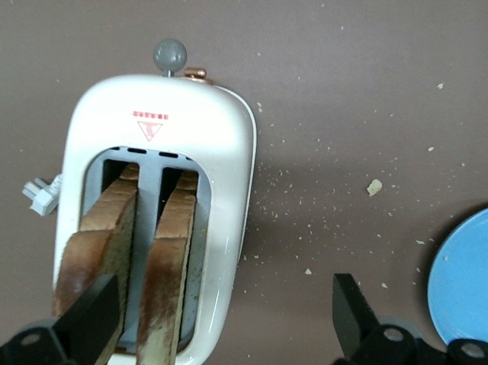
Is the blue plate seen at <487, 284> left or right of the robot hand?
Right
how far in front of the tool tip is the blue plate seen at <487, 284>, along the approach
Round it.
0.23m
